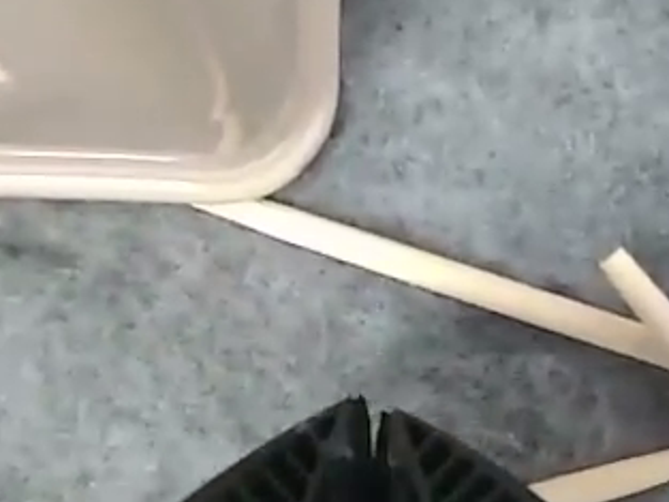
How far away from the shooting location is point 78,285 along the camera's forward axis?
152 millimetres

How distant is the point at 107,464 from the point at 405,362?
47mm

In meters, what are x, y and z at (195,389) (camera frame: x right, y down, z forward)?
(-0.021, 0.021, 0.150)

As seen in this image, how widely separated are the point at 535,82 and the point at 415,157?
2.2 cm

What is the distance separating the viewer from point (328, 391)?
0.486 ft

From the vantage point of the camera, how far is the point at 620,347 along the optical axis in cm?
14.5

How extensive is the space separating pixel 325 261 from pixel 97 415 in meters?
0.042

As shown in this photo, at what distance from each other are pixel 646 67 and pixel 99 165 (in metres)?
0.086

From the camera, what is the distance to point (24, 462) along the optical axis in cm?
15.1

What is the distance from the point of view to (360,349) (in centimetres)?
14.8

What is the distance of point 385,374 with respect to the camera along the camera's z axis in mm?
148

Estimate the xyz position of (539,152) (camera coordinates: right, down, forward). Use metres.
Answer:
(0.032, -0.015, 0.150)

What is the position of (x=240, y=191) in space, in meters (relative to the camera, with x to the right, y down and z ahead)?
(-0.014, -0.009, 0.150)

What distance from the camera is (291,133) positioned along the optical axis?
15.0 centimetres

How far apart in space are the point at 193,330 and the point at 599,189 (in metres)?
0.066

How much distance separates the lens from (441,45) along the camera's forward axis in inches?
6.01

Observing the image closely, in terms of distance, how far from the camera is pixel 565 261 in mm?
148

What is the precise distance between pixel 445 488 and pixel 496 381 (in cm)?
4.1
